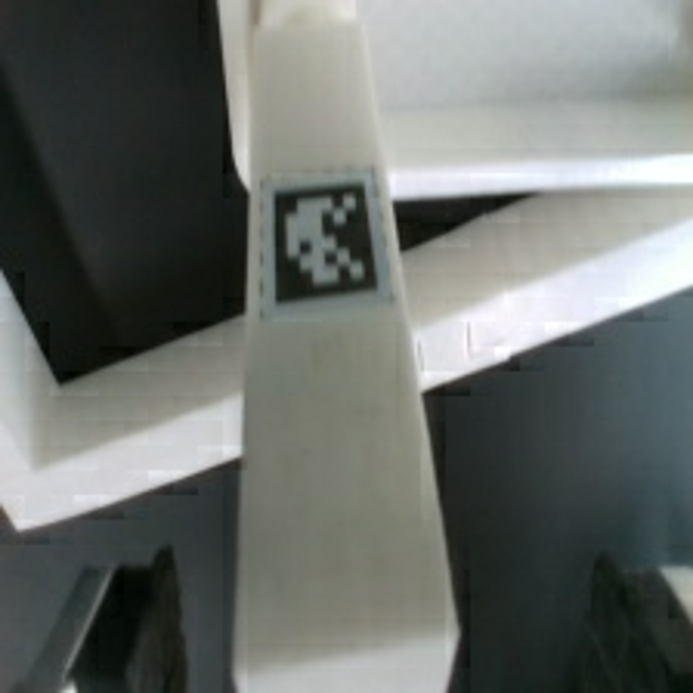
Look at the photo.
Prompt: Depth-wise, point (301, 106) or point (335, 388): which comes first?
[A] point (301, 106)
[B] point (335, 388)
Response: [B]

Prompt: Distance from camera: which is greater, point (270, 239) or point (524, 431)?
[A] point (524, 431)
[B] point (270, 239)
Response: [A]

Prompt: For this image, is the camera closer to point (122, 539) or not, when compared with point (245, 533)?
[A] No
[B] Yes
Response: [A]

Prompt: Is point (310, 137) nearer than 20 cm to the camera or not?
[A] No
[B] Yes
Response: [B]

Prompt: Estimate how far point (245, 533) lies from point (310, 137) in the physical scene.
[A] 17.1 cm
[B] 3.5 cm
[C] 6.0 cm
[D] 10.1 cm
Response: [C]

